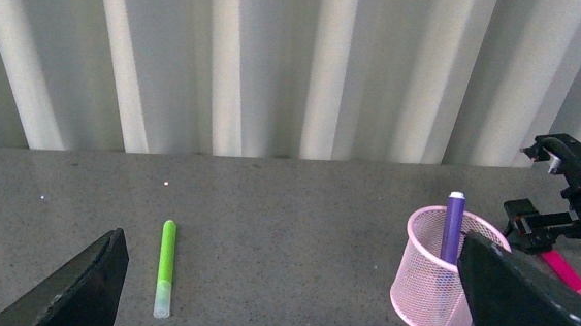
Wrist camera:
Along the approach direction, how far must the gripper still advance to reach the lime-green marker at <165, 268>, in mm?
253 mm
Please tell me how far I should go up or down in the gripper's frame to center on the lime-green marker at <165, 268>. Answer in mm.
257 mm down
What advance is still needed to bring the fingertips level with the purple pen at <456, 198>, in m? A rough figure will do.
0.25 m
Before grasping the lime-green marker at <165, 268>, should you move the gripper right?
No
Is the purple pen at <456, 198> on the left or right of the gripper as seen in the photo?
Right
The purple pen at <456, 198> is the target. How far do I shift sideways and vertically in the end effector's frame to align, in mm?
189 mm right; 160 mm down
